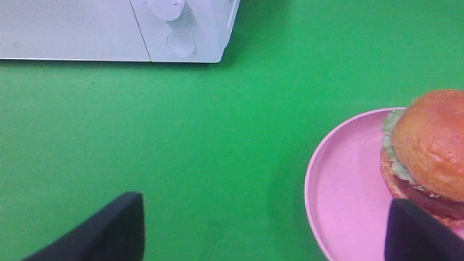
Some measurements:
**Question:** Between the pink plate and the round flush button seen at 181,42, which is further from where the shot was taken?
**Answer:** round flush button

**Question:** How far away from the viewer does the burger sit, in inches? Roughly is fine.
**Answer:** 13

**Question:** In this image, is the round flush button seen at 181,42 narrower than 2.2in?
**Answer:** yes

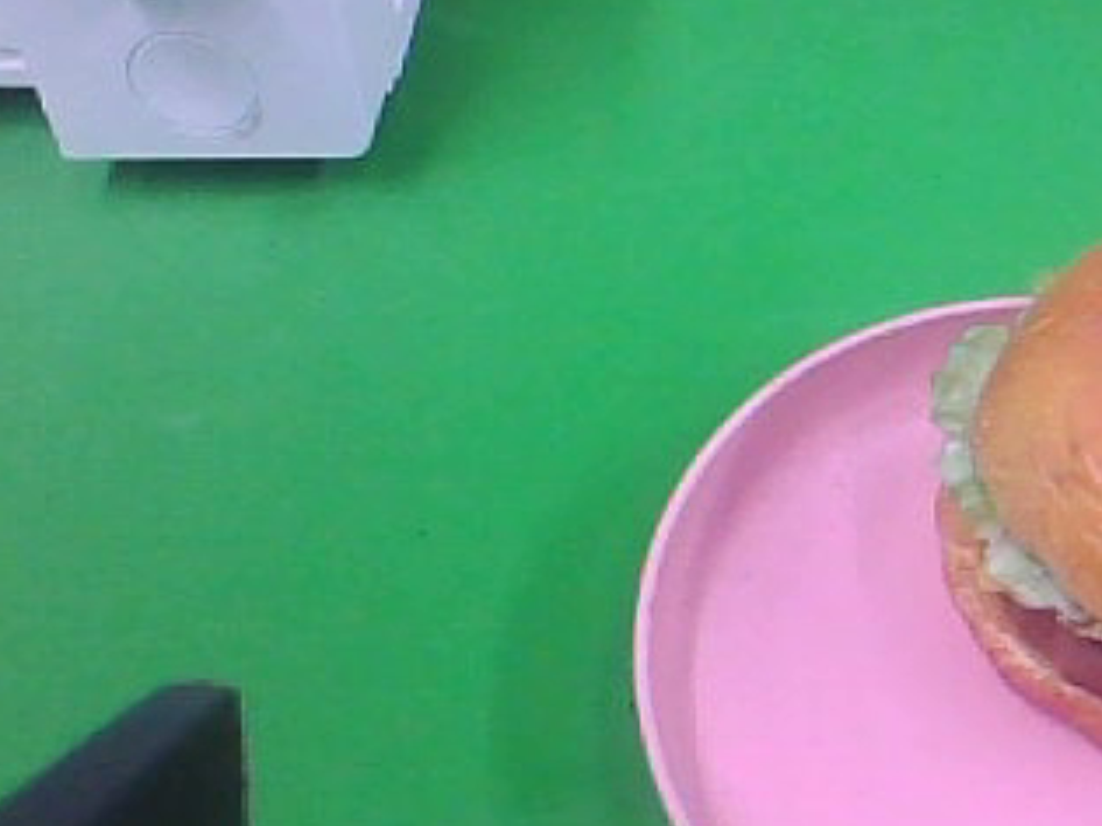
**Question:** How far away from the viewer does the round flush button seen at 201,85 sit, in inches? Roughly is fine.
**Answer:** 20

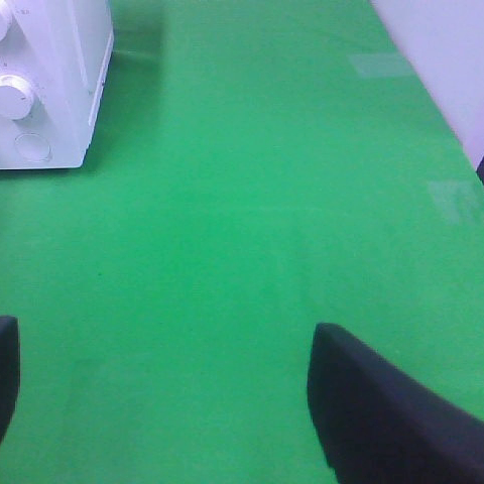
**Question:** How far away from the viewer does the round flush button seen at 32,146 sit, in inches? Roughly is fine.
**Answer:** 20

